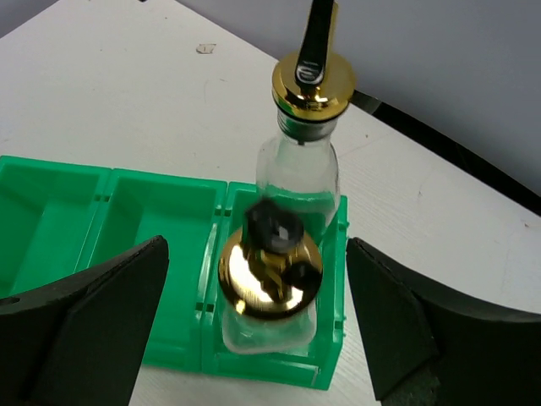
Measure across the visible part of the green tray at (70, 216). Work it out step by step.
Physical size ≈ 18.1 cm
Edge pixels: (155, 365), (180, 178)
Apparent size = √((180 - 155)² + (365 - 178)²) = 189 px
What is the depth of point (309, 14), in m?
0.11
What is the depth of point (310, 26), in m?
0.11
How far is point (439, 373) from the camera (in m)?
0.07
